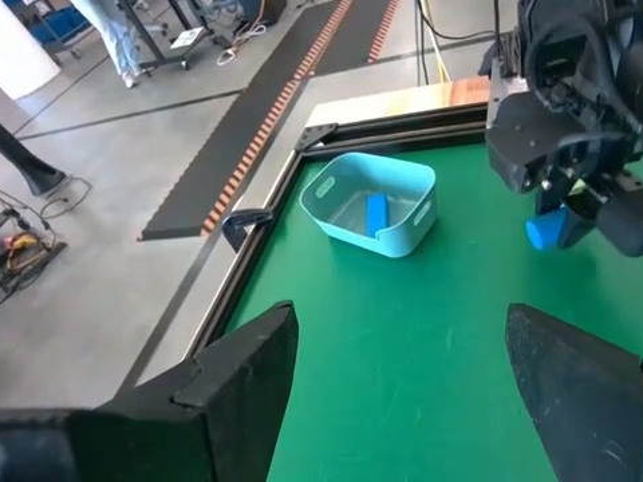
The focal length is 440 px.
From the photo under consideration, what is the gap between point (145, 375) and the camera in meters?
1.842

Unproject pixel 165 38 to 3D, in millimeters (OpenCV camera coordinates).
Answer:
(-1740, -2285, 5065)

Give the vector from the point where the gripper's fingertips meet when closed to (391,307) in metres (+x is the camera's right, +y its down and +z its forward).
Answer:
(0.052, 0.048, 0.336)

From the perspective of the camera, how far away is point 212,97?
12.255ft

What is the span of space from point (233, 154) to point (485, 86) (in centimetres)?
240.5

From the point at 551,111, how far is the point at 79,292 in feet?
8.713

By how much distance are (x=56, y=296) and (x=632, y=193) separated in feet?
9.348

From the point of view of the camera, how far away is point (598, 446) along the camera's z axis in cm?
6.8

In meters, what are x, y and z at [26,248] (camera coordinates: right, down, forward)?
(-1.962, 0.050, 3.084)

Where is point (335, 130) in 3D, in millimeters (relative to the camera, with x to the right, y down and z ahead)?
(24, -178, 701)

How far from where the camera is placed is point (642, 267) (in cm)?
35.9

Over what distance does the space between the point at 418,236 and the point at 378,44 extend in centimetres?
309.6

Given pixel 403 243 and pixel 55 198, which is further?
pixel 55 198

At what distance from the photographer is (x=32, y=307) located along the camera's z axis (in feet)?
8.454

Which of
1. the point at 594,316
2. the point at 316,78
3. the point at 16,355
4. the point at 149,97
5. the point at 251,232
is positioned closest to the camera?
the point at 594,316

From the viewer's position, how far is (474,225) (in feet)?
1.549

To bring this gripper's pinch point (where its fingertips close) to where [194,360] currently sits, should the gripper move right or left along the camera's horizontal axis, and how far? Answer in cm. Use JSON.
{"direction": "left", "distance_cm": 4.2}

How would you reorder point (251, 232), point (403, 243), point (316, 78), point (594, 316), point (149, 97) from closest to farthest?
point (594, 316) → point (403, 243) → point (251, 232) → point (316, 78) → point (149, 97)

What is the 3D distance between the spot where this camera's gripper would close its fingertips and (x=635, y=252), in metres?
0.239

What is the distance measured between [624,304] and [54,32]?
23.295ft

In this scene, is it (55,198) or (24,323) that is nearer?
(24,323)

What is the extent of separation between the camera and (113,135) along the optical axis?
158.68 inches

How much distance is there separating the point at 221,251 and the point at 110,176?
5.686 feet

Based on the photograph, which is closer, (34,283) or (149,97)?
(34,283)

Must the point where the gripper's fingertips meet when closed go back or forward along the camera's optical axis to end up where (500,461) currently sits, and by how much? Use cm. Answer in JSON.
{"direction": "forward", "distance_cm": 19.6}

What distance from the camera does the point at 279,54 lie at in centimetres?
385.0

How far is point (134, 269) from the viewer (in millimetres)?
2414
